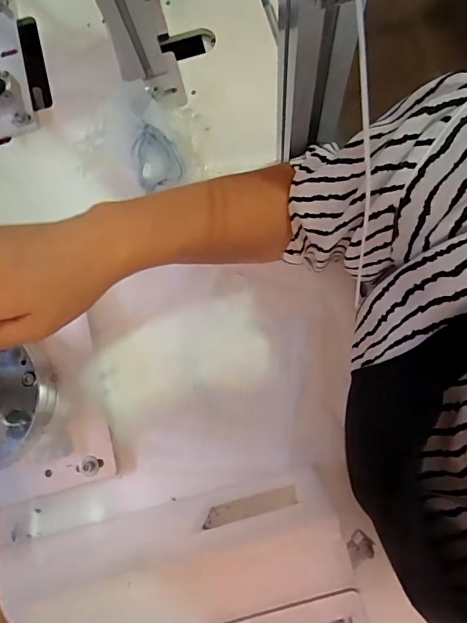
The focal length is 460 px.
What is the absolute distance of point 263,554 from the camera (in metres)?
0.256

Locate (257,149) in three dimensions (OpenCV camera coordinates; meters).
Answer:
(0.028, -0.180, 0.495)

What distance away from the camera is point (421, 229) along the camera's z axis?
25.2cm

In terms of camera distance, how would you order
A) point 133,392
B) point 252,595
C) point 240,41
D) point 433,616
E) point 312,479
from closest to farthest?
point 252,595 < point 433,616 < point 312,479 < point 133,392 < point 240,41

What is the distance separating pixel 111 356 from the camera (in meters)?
0.467

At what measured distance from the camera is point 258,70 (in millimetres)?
526

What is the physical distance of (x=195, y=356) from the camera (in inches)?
18.29

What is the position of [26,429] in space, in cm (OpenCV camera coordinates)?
(-19.6, 11.1, 44.5)

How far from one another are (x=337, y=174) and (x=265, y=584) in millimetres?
261

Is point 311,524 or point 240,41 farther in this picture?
point 240,41

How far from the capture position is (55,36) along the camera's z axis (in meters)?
0.532

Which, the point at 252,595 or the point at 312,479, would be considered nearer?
the point at 252,595

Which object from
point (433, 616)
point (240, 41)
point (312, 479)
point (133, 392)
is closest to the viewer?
point (433, 616)

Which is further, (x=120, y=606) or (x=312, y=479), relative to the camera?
(x=312, y=479)

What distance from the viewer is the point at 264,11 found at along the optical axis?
525 mm

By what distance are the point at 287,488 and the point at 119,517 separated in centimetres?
16.4

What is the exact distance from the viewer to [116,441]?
0.449 meters

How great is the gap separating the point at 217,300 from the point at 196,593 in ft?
0.874

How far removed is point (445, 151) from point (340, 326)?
23.6 cm

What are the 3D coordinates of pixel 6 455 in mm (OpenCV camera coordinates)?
(-212, 133, 441)

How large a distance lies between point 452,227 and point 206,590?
23.2cm

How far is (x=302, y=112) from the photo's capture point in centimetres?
36.2

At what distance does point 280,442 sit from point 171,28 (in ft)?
1.567
